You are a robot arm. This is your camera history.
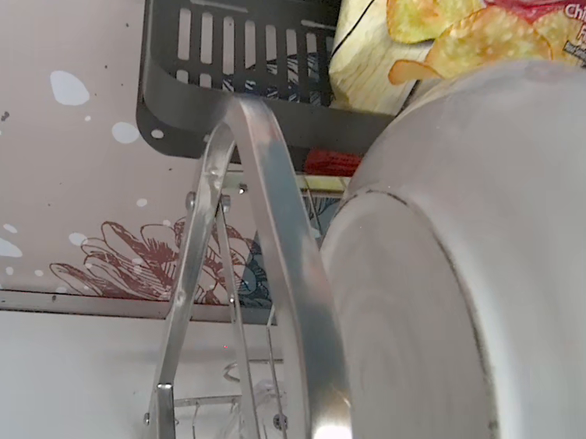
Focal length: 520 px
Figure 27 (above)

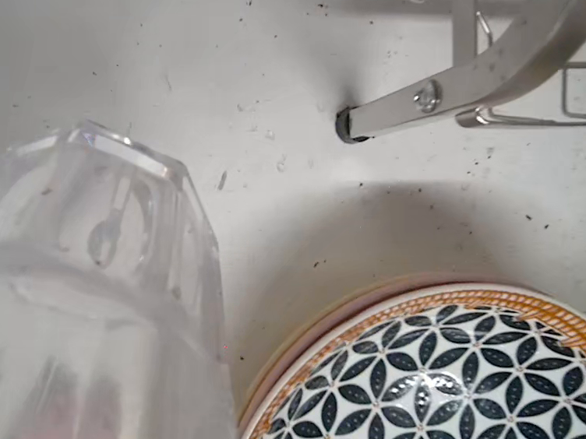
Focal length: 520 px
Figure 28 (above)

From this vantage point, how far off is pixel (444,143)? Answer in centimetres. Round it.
27 cm
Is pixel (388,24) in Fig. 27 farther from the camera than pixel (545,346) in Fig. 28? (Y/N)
Y
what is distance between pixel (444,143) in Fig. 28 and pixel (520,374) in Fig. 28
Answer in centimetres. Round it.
11 cm
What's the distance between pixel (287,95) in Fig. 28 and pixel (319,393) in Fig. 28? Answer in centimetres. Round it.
13 cm
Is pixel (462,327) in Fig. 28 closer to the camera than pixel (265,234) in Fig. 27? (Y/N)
N
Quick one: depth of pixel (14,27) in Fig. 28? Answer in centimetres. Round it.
21 cm
